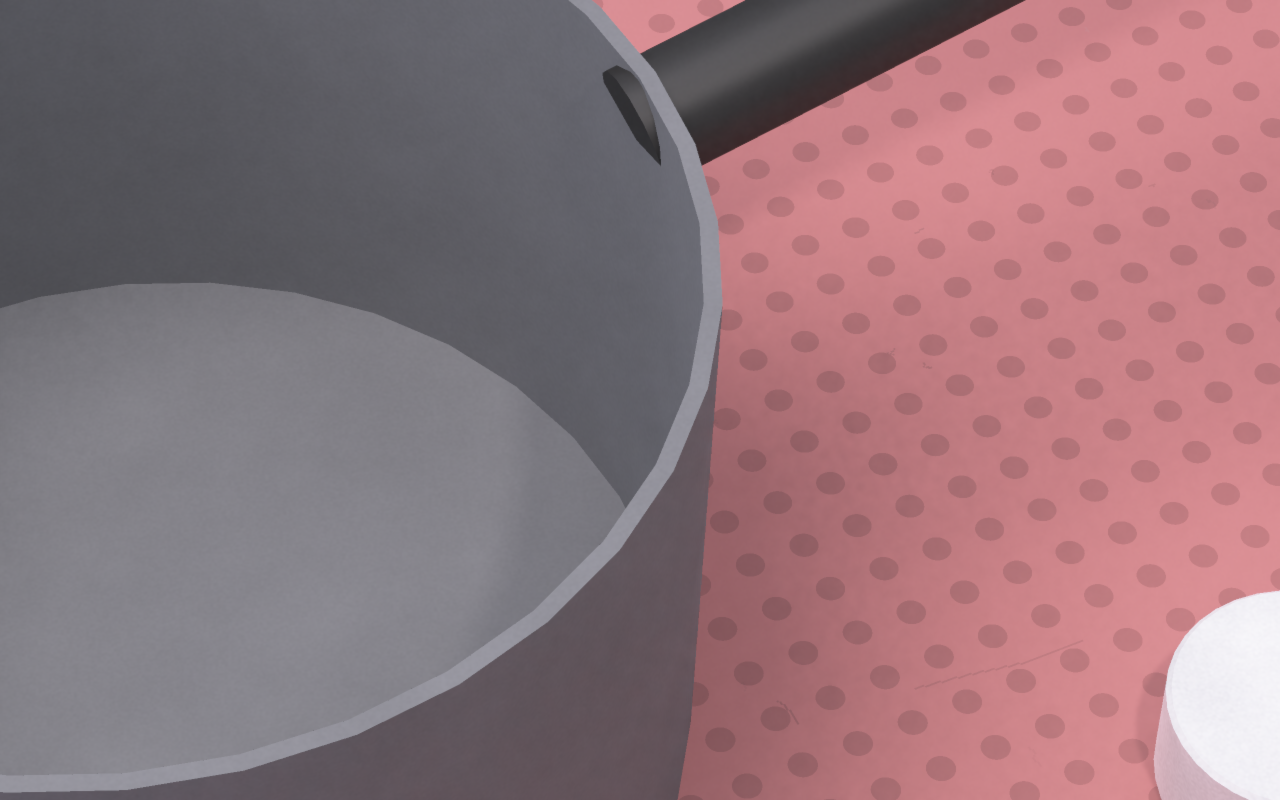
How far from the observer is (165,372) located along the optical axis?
2.785 feet

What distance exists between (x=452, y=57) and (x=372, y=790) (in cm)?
16.8

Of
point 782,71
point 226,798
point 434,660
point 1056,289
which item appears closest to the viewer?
point 226,798

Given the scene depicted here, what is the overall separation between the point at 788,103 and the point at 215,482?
0.146 meters

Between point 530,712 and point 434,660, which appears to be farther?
point 434,660

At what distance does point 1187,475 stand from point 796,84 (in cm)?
13.6

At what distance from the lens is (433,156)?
81.6 cm

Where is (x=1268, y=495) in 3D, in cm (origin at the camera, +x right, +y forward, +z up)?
(11.7, 83.8, -1.8)

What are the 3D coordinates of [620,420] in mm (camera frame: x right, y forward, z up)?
(-4, 815, -4)

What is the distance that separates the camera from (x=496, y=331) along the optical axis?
840 millimetres

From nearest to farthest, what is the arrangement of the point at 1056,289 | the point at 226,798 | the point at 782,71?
the point at 226,798 → the point at 782,71 → the point at 1056,289

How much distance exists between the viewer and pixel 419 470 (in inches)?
32.85

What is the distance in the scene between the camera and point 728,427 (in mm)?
847

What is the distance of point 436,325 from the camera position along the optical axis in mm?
852

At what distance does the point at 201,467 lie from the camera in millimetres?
834

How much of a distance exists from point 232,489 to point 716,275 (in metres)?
0.147

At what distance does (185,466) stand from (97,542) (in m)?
0.023

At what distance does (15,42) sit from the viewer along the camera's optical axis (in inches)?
31.87

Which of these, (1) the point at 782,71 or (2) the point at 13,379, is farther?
(2) the point at 13,379

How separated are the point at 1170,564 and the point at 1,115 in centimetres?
23.0

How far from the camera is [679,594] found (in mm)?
732

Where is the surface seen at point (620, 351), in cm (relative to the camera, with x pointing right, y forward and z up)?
(-0.3, 80.2, 0.9)
